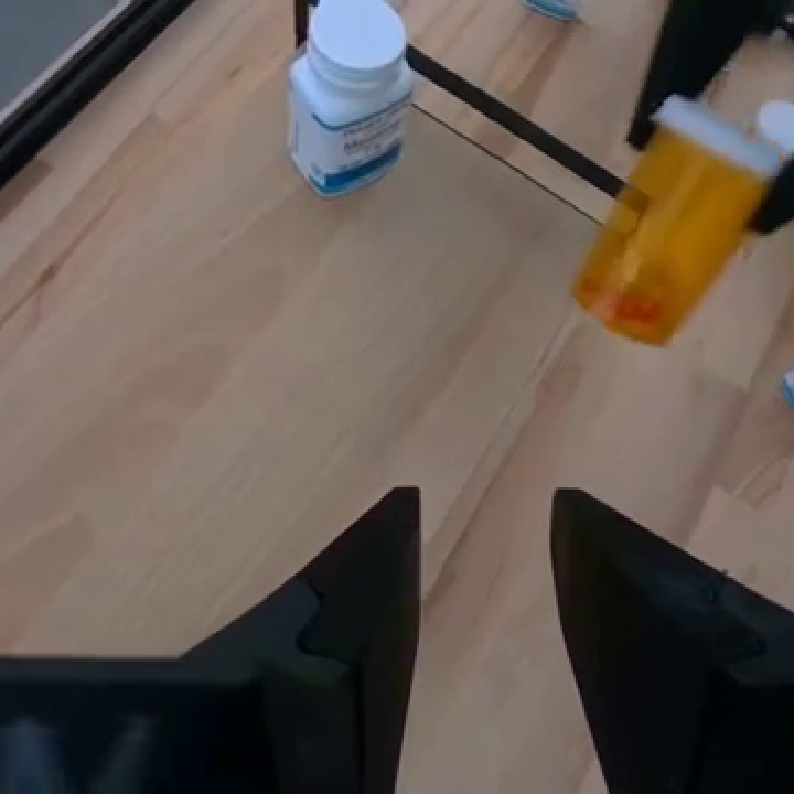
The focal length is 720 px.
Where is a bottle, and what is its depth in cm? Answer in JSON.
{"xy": [671, 221], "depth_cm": 20.8}
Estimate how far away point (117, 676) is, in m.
0.035
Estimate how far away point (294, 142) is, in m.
0.338
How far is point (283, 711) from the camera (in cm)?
3.8
